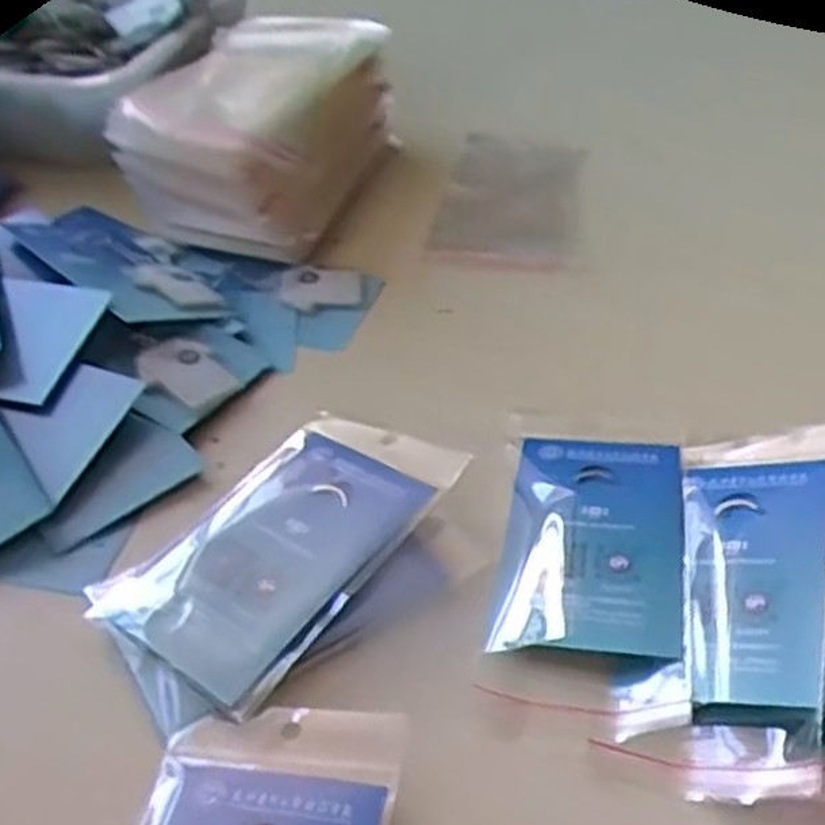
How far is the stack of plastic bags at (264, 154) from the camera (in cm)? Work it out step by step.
Endpoints: (103, 134), (388, 134)
Actual span ≈ 20.6 cm
Span in the image = 388 − 103 = 285 px
Focal length ≈ 960 px
Distance from the camera = focal length × actual span / span in the image = 960 × 20.6 / 285 = 69.4 cm
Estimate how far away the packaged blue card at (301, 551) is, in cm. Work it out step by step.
Endpoints: (442, 447), (214, 708)
Actual span ≈ 15.9 cm
Span in the image = √((442 − 214)² + (708 − 447)²) = 347 px
Distance from the camera = focal length × actual span / span in the image = 960 × 15.9 / 347 = 44.0 cm
